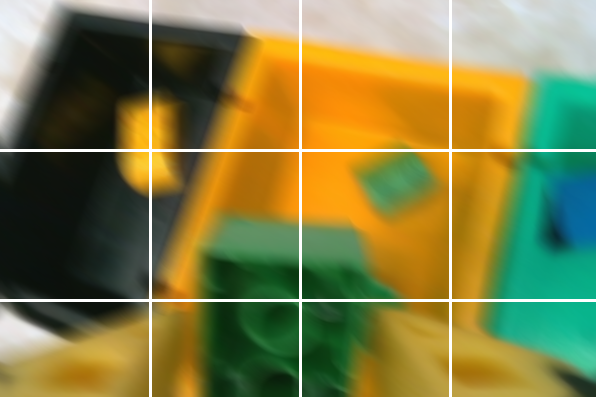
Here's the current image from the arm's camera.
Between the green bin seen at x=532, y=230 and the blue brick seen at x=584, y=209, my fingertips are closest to the green bin.
